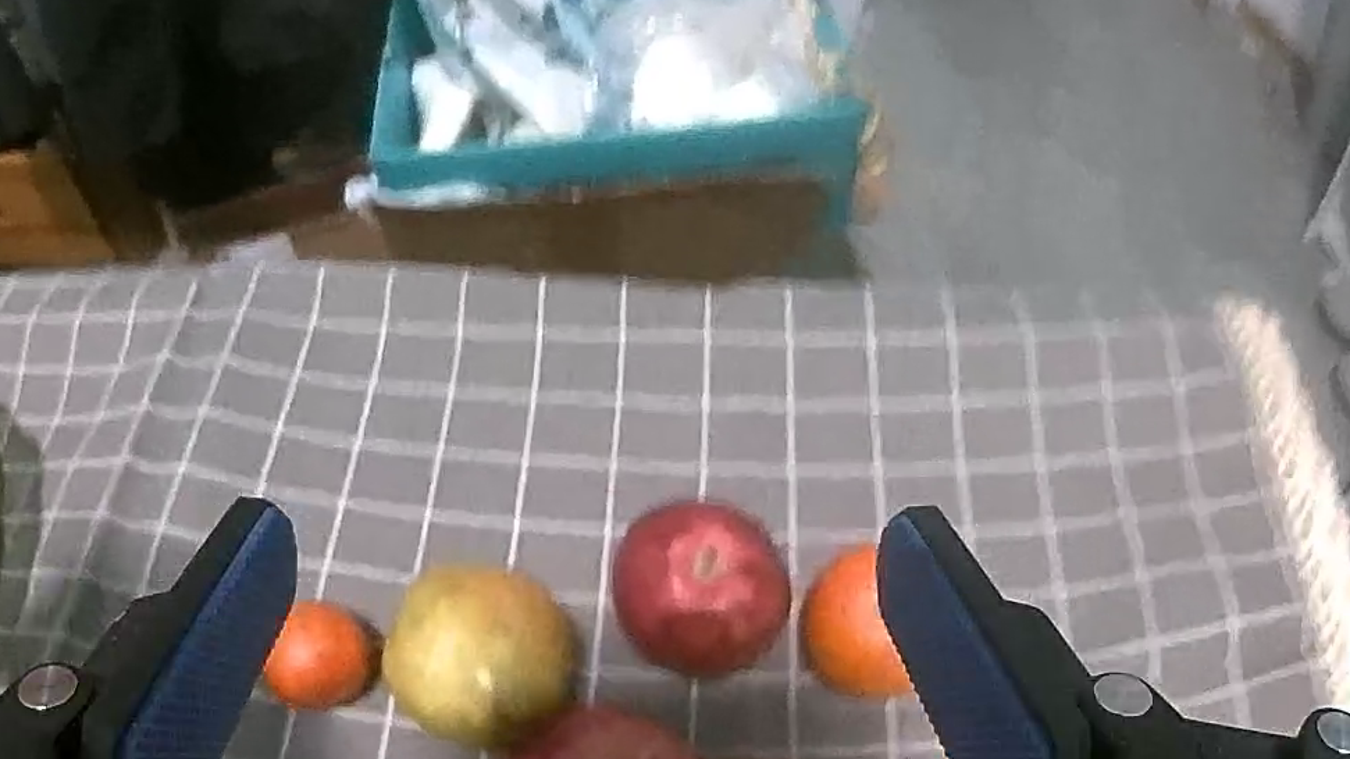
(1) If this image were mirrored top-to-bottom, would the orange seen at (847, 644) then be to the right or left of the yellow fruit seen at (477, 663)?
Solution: Right.
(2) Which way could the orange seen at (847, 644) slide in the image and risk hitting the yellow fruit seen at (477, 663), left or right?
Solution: Left.
